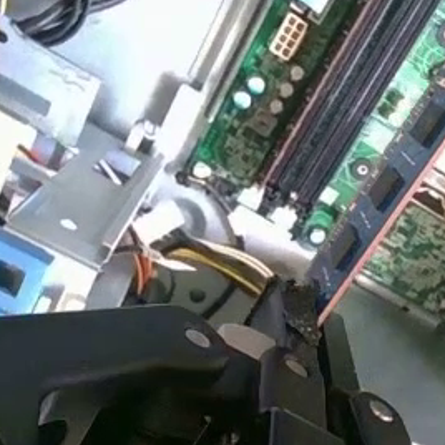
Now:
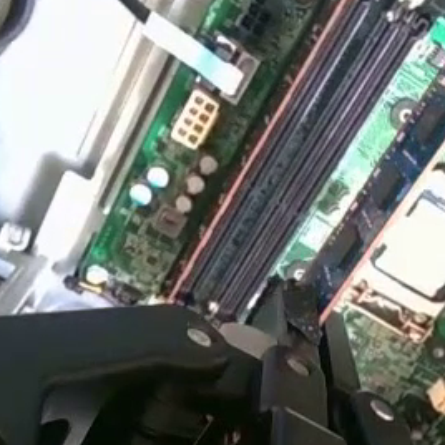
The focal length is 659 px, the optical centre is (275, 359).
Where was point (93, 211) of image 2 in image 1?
[199, 120]
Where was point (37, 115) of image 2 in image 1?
[159, 42]
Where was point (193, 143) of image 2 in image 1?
[286, 56]
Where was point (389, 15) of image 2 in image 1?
out of view
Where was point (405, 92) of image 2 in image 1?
out of view
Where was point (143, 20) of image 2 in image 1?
out of view
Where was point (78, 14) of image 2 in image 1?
out of view
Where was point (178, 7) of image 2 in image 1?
out of view
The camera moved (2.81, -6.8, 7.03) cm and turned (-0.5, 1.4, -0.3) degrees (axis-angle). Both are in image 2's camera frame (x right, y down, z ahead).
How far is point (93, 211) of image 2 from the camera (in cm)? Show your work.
Match in image 1: (199, 120)
Lens distortion: small
Corrected for the turn = (199, 120) rotated by (0.5, -1.4, 0.3) degrees = (184, 112)
Disparity in y = 112 - 211 = -99 px
Pixels from centre = 112 - 359 = -247 px
Depth = (focal length * move down - pixels from centre * move ahead) / disparity = (659 * (-6.8) - (-247) * 7.03) / (-99) = (-4481.2 - (-1736.41)) / (-99) = -2744.79 / (-99) = 27.7 cm
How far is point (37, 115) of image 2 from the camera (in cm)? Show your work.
Match in image 1: (159, 42)
Lens distortion: small
Corrected for the turn = (159, 42) rotated by (0.5, -1.4, 0.3) degrees = (143, 33)
Disparity in x = 143 - 37 = 106 px
Pixels from centre = 143 - 275 = -132 px
Depth = (focal length * move right - pixels from centre * move ahead) / disparity = (659 * 2.81 - (-132) * 7.03) / 106 = (1851.79 - (-927.96)) / 106 = 2779.75 / 106 = 26.2 cm
